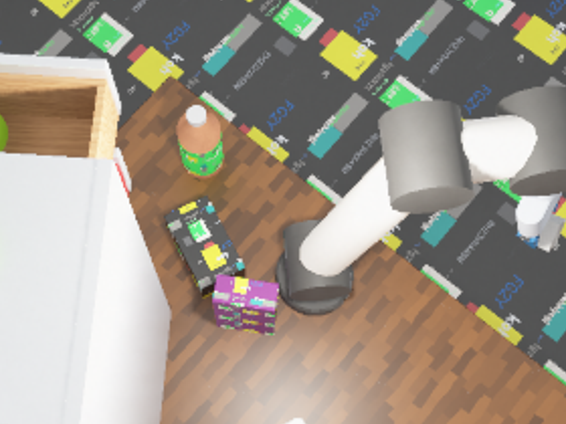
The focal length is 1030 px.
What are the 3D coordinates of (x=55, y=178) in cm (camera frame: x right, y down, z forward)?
(-21.9, -3.2, 98.3)

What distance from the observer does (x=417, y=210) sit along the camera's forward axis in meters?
1.19

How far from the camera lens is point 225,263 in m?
1.61

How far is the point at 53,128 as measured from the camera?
114.1 cm

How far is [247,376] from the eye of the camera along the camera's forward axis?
1.62 m

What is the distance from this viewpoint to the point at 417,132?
1.14 meters

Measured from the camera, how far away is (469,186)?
44.79 inches

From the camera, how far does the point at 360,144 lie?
2.55m

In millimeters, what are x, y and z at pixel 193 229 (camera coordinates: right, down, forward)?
(-142, 27, 1629)

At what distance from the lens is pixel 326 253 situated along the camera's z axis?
56.58 inches
